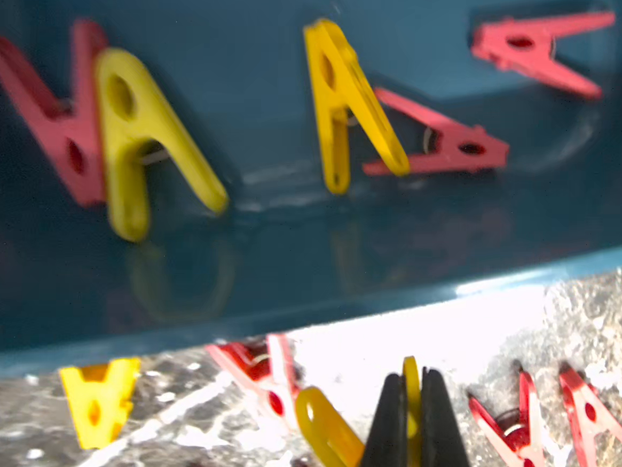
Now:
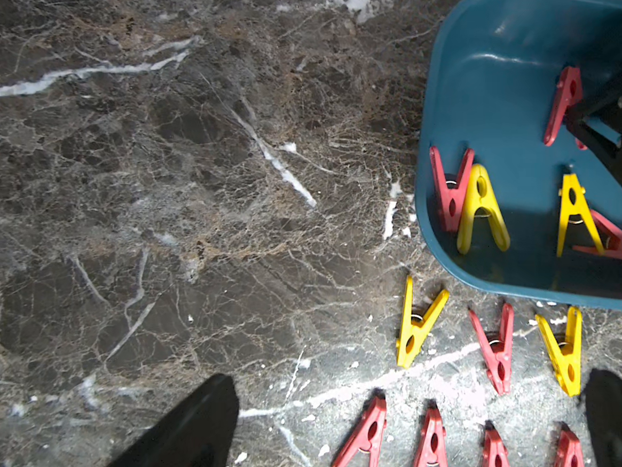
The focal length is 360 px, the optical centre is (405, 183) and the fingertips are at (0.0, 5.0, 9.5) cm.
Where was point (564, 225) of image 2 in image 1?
[326, 133]
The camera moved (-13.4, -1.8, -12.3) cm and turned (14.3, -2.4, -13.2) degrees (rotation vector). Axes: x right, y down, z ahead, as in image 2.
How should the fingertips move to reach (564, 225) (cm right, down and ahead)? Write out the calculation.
Same point in image 1: (326, 133)
Lens distortion: small
Without the rotation = (326, 133) rotated by (-14.3, 2.4, 13.2) degrees = (345, 208)
Shift in x = 345 - 564 = -219 px
Pixels from centre = 345 - 405 = -60 px
Depth = (focal length * move right - pixels from centre * move ahead) / shift = (360 * (-13.4) - (-60) * (-12.3)) / (-219) = (-4824 - 738) / (-219) = -5562 / (-219) = 25.4 cm
Right of the camera ~ 11.2 cm
Down from the camera ~ 2.8 cm
Offset = (right, down, depth) - fingertips = (11.2, 2.8, 25.4) - (0.0, 5.0, 9.5) = (11.2, -2.2, 15.9) cm
If I closed now, would that point be between the fingertips? no
